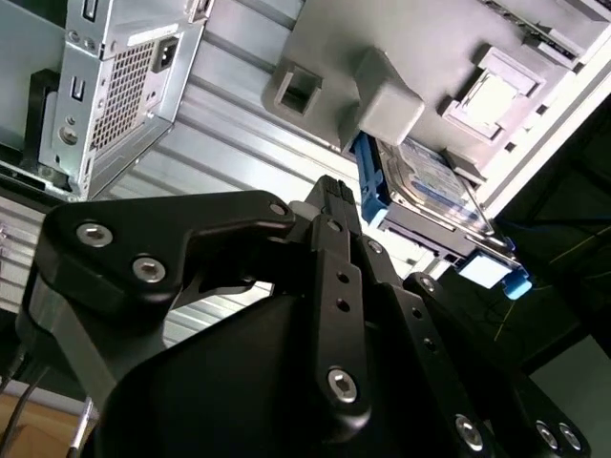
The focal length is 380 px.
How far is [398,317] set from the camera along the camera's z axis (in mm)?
92

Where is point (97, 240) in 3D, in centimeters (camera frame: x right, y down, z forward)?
(-4.0, 0.3, 7.2)

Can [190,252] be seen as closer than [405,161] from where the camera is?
Yes

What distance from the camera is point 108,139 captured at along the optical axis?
0.256 meters

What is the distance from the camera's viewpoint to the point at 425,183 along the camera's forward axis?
265 millimetres

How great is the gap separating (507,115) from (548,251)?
129.3cm

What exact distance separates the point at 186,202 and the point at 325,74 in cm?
26.6

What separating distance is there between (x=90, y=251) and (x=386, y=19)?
1.002 feet

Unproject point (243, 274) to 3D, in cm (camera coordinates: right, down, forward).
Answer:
(-1.7, 1.4, 10.9)

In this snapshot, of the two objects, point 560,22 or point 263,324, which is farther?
point 560,22

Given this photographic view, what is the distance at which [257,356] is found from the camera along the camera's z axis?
0.234 feet

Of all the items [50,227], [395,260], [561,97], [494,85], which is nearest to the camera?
[50,227]

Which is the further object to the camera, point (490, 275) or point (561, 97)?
point (561, 97)

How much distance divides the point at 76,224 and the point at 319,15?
289 millimetres

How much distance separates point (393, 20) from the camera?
0.299 meters

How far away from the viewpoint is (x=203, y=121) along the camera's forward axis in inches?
14.16

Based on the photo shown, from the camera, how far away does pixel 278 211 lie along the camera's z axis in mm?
117

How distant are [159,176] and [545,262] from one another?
1484mm

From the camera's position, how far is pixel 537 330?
1604mm

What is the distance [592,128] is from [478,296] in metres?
0.719

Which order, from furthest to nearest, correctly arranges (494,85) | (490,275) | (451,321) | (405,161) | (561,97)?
1. (561,97)
2. (494,85)
3. (405,161)
4. (490,275)
5. (451,321)

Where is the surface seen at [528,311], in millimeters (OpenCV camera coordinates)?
(926, 349, 1546)

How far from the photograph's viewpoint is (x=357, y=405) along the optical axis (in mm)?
62
